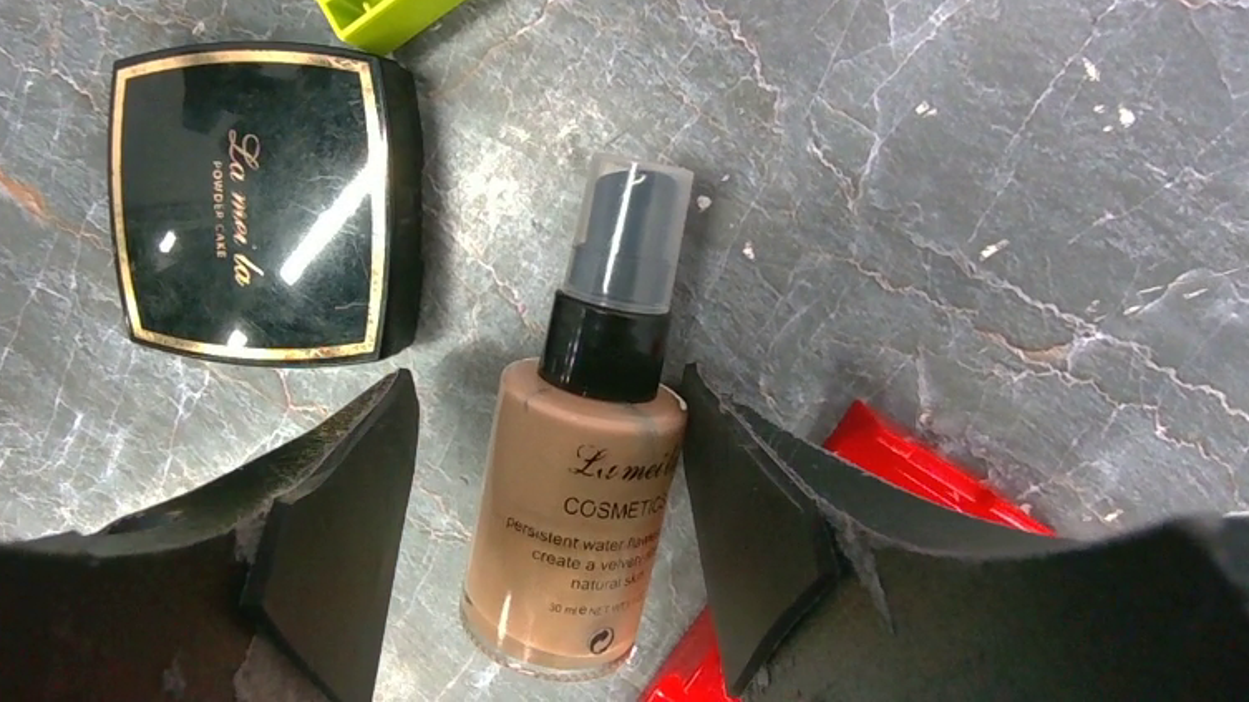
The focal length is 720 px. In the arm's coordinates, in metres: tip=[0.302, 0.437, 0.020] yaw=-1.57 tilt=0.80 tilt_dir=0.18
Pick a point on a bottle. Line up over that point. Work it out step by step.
Bottle: pixel (591, 419)
Where the gripper would land: (547, 386)
Gap right in the image ≈ 0.012 m
Gap up in the image ≈ 0.000 m
Image right, in the arm's axes = (cos(yaw), sin(yaw)) = (cos(-1.57), sin(-1.57)) = (0.001, -1.000)
Image up, in the arm's axes = (-sin(yaw), cos(yaw)) = (1.000, 0.001)
Move = gap right × image right + gap up × image up = 0.012 × (0.001, -1.000) + 0.000 × (1.000, 0.001) = (0.000, -0.012) m
New position = tip + move = (0.302, 0.437) + (0.000, -0.012) = (0.302, 0.425) m
Distance to move = √(0.000² + (-0.012)²) = 0.012 m
Already lined up (within 0.02 m)? 0.012 < 0.02, so yes
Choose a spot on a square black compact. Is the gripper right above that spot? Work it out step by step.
Square black compact: pixel (262, 130)
Where the gripper would land: (547, 386)
Gap right in the image ≈ -0.057 m
Gap up in the image ≈ 0.052 m
Image right, in the arm's axes = (cos(yaw), sin(yaw)) = (cos(-1.57), sin(-1.57)) = (0.001, -1.000)
Image up, in the arm's axes = (-sin(yaw), cos(yaw)) = (1.000, 0.001)
Move = gap right × image right + gap up × image up = -0.057 × (0.001, -1.000) + 0.052 × (1.000, 0.001) = (0.052, 0.057) m
New position = tip + move = (0.302, 0.437) + (0.052, 0.057) = (0.354, 0.494) m
Distance to move = √(0.052² + 0.057²) = 0.077 m
Lined up (within 0.02 m)? 0.077 ≥ 0.02, so no
